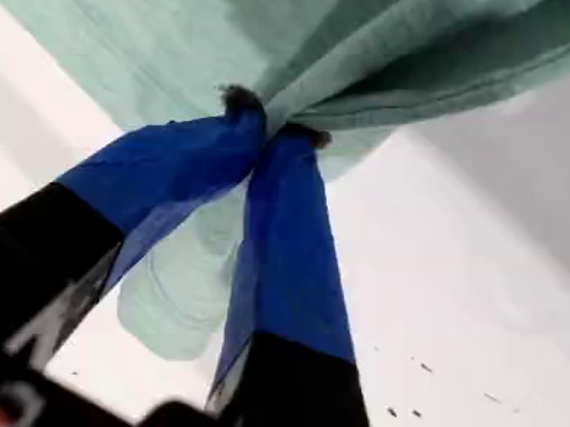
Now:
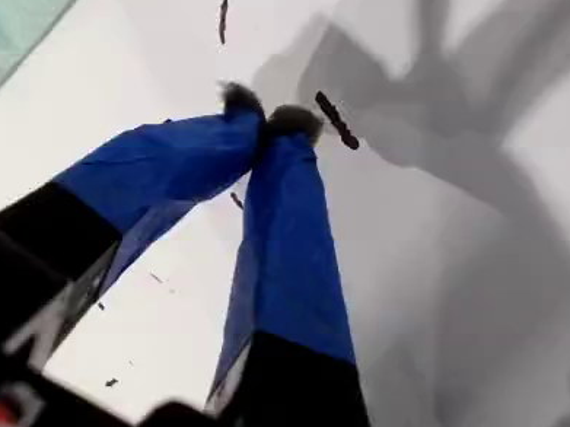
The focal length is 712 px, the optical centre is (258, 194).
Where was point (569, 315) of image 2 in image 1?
out of view
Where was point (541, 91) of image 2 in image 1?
out of view
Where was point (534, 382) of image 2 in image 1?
out of view
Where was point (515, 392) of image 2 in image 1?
out of view
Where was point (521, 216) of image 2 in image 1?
out of view
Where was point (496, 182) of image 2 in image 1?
out of view
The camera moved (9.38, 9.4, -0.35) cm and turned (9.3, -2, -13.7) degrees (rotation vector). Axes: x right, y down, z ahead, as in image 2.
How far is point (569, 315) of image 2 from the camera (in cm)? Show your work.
In image 1: out of view, so can't triangulate
Depth ~ 14.4 cm
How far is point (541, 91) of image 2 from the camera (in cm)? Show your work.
In image 1: out of view, so can't triangulate
Depth ~ 13.6 cm
